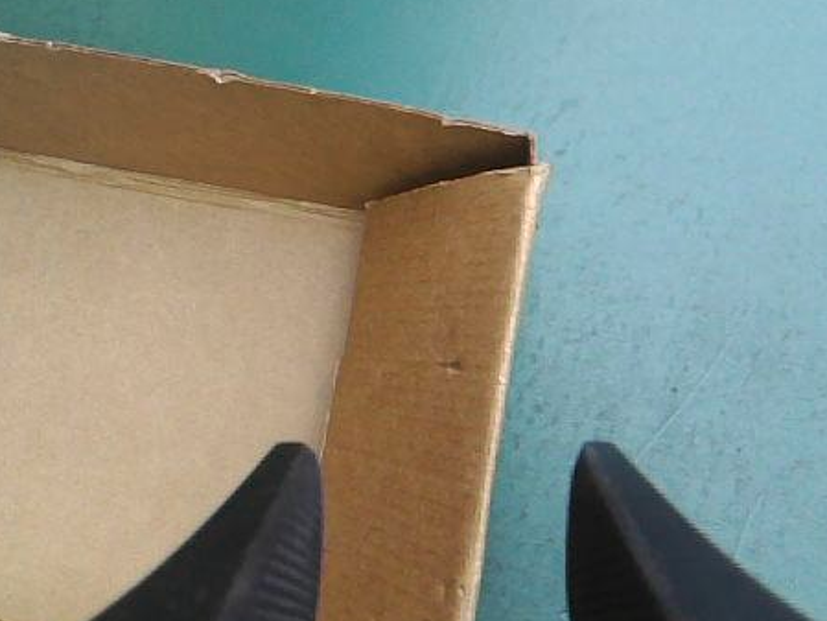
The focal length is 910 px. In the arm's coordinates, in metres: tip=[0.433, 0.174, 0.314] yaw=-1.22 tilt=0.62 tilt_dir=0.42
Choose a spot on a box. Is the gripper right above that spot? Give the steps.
Box: at (129, 273)
Where the gripper would land: (456, 505)
Error right in the image ≈ -0.121 m
Error up in the image ≈ 0.082 m
Image right, in the arm's axes = (cos(yaw), sin(yaw)) = (cos(-1.22), sin(-1.22)) = (0.344, -0.939)
Image up, in the arm's axes = (-sin(yaw), cos(yaw)) = (0.939, 0.344)
Move = error right × image right + error up × image up = -0.121 × (0.344, -0.939) + 0.082 × (0.939, 0.344) = (0.035, 0.142) m
Target = tip + move = (0.433, 0.174) + (0.035, 0.142) = (0.468, 0.316) m
Distance to move = √(0.035² + 0.142²) = 0.146 m
Lined up (within 0.02 m)? 0.146 ≥ 0.02, so no
